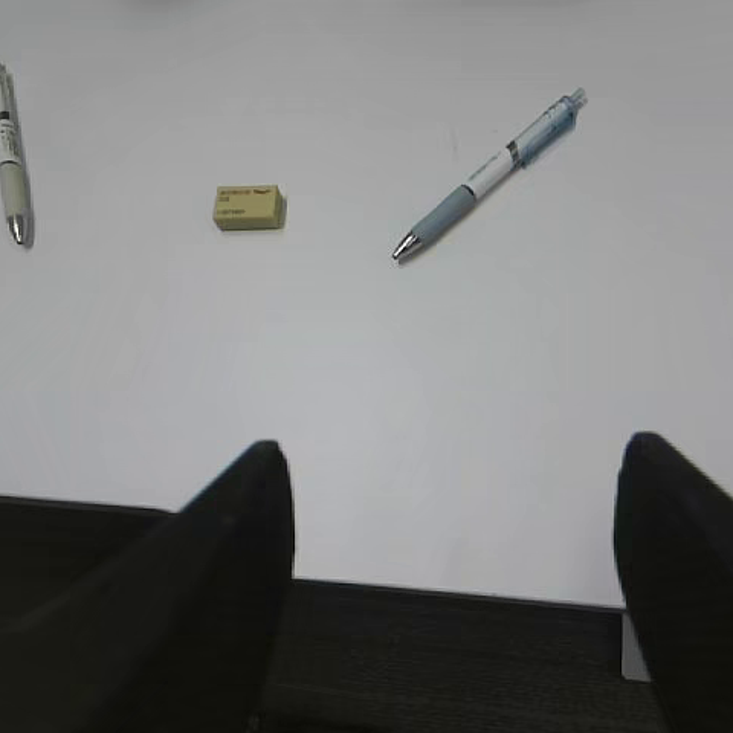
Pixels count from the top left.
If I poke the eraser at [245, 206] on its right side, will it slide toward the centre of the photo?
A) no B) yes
A

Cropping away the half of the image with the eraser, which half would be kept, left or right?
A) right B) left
A

